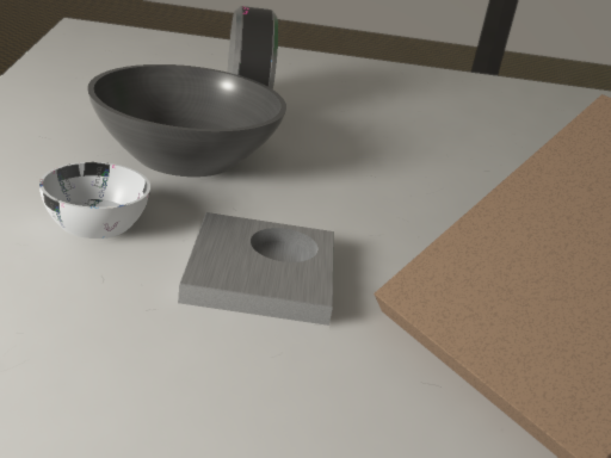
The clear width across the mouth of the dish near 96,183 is 5.8 cm.
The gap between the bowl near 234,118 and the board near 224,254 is 5.1 cm.
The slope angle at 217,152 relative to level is 58 degrees.
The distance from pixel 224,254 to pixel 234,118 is 19.4 cm.
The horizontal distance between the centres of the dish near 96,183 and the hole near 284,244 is 11.4 cm.
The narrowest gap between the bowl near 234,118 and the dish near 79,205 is 2.6 cm.
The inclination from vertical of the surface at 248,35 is 41 degrees.
